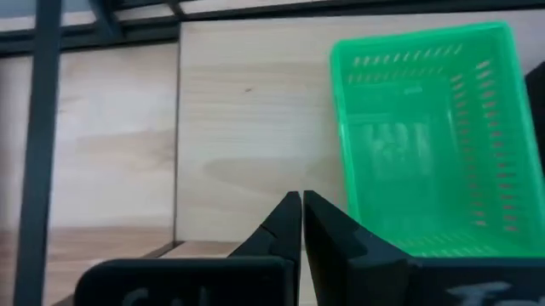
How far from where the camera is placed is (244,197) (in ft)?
0.775

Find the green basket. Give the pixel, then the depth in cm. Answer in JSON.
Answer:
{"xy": [426, 137], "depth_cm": 23.0}

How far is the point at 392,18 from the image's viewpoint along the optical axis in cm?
24.1

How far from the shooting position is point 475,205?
21.7 cm

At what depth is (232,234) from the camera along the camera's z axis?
0.234m

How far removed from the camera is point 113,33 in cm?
27.3

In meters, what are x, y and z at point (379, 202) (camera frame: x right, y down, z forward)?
(0.087, 0.039, 0.229)

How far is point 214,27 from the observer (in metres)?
0.252

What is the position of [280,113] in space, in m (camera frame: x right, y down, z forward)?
(0.005, -0.037, 0.241)

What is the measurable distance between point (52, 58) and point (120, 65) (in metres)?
0.215

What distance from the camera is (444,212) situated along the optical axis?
223 millimetres

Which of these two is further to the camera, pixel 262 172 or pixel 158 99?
pixel 158 99

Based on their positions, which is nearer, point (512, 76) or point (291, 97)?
point (512, 76)

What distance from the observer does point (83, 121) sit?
0.298 metres

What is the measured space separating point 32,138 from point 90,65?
9.56 inches

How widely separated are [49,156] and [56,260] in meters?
0.255

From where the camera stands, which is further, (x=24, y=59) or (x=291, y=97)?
(x=24, y=59)

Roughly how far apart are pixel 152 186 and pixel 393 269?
0.288 meters
